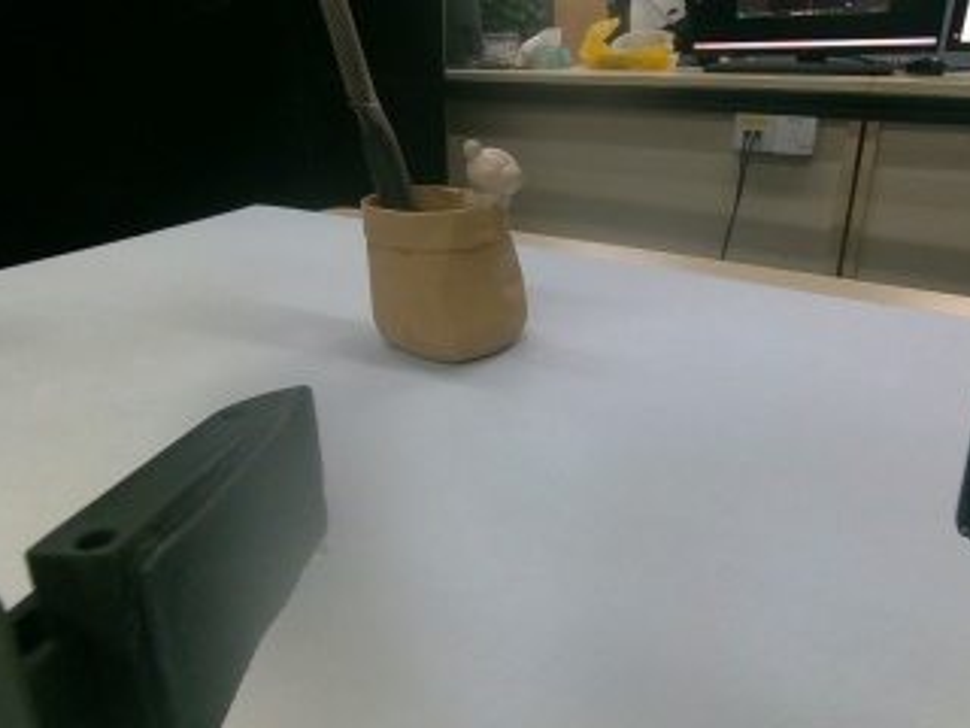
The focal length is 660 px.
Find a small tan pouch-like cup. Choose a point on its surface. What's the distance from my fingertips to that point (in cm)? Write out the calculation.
Where the fingertips would meet: pixel (633, 401), depth: about 11.2 cm
Small tan pouch-like cup: pixel (447, 280), depth: about 32.1 cm
Forward = object depth - fingertip depth = 32.1 - 11.2 = 20.9 cm
Right of the fingertips: about -7.4 cm
Down from the fingertips: about -4.7 cm
Total distance = sqrt(forward^2 + right^2 + down^2) = sqrt(20.9^2 + (-7.4)^2 + (-4.7)^2) = 22.7 cm
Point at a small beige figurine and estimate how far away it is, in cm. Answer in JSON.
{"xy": [495, 174], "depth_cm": 32.4}
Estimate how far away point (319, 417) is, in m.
0.30
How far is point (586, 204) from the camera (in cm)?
167.4
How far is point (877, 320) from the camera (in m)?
0.39
